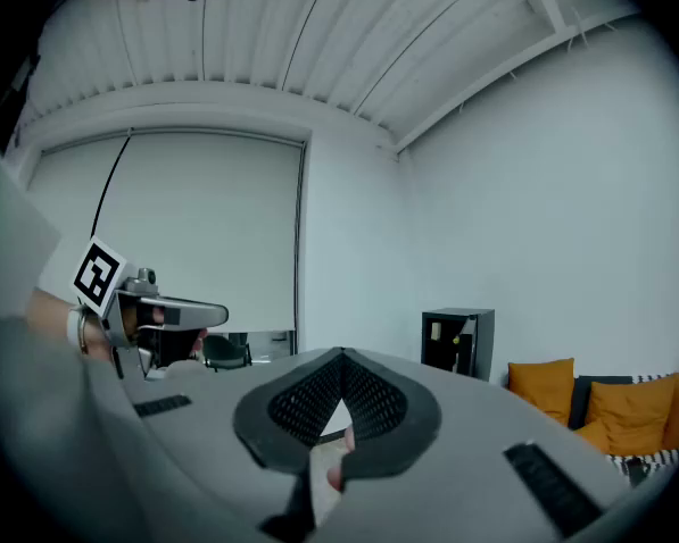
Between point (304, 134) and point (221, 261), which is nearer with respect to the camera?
point (221, 261)

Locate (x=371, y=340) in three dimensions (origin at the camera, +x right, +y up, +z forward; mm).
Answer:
(248, -544, 1288)

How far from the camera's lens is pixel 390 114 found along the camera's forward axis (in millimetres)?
1306

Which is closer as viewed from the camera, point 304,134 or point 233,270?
point 233,270

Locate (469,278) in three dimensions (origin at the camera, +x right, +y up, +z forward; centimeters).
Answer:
(95.7, -5.9, 108.4)

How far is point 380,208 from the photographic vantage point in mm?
1463

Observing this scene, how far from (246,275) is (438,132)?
2124mm

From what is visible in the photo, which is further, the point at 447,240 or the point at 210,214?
the point at 447,240

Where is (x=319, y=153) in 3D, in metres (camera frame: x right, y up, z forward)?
(-0.173, 0.958, 1.231)

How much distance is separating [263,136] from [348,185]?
0.901 meters

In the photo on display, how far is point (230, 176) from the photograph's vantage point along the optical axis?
1.109 metres

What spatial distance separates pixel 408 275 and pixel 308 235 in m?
0.986

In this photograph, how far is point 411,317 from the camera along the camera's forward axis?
1.481 metres

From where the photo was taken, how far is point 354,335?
1222 millimetres

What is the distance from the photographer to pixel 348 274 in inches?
49.21

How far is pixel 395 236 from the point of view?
4.938 feet

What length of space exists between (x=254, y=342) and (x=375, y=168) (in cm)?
246.3

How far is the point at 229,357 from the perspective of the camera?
4.824 ft

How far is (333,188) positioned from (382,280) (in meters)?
0.840

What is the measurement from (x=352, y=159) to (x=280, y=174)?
646mm

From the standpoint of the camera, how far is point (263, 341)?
2069 mm
